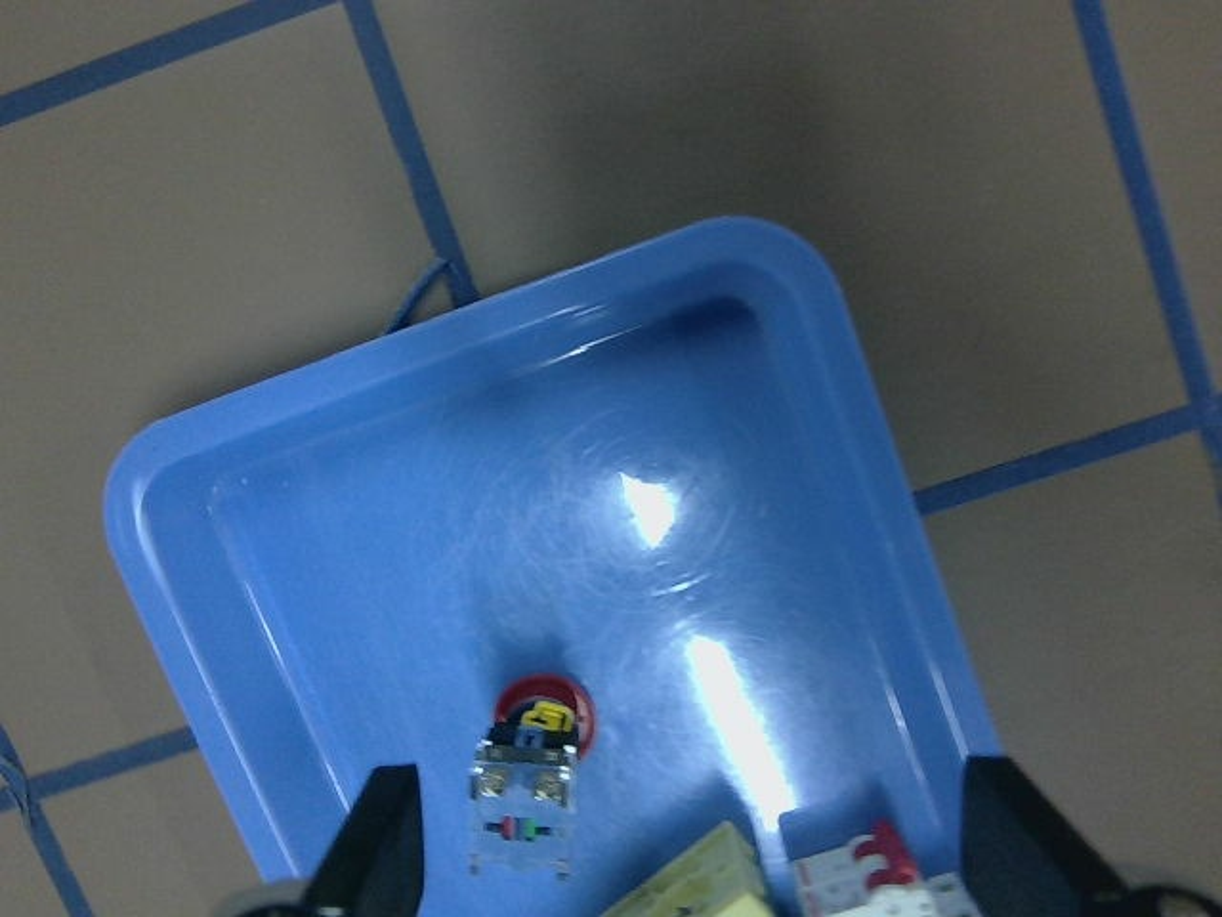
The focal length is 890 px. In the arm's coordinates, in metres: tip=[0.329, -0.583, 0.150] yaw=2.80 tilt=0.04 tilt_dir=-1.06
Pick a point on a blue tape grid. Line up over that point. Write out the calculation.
Blue tape grid: at (23, 793)
Going straight down, the gripper lands at: (666, 588)
Offset right in the image ≈ -0.231 m
Offset up in the image ≈ -0.070 m
Image right, in the arm's axes = (cos(yaw), sin(yaw)) = (cos(2.80), sin(2.80)) = (-0.942, 0.335)
Image up, in the arm's axes = (-sin(yaw), cos(yaw)) = (-0.335, -0.942)
Move = offset right × image right + offset up × image up = -0.231 × (-0.942, 0.335) + (-0.070) × (-0.335, -0.942) = (0.241, -0.011) m
Target = tip + move = (0.329, -0.583) + (0.241, -0.011) = (0.570, -0.594) m
Distance to move = √(0.241² + (-0.011)²) = 0.241 m
Lined up before moving (within 0.02 m)? 0.241 ≥ 0.02, so no
